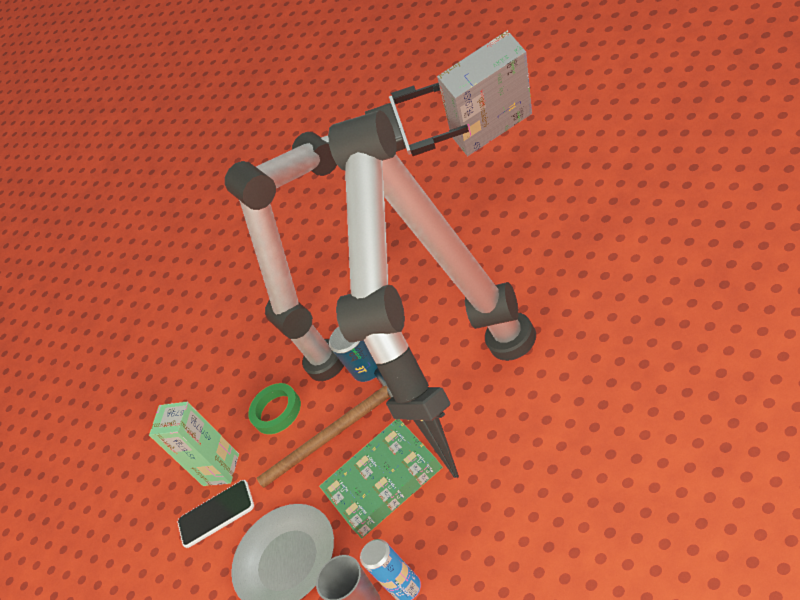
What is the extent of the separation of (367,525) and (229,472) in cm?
36.8

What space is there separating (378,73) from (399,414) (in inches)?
55.87

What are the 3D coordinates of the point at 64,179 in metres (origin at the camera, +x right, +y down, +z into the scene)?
(-0.947, -0.340, 3.354)

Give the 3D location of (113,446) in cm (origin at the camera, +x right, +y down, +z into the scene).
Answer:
(-62.0, 31.7, 257.0)

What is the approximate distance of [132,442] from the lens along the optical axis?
8.373ft

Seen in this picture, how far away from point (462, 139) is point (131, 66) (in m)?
1.59

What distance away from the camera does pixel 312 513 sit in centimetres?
219.3

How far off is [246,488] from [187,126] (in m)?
1.29

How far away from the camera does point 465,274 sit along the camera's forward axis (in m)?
2.05

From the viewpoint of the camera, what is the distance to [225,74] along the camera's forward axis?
3.33m

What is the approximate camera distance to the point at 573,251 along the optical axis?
234.7 cm

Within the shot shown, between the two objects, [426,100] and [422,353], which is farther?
[426,100]

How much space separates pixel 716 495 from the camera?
1888mm

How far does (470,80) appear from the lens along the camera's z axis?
2.23 metres

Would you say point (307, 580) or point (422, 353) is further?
point (422, 353)

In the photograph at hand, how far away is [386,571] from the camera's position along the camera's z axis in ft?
6.34

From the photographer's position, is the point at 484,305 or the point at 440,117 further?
the point at 440,117
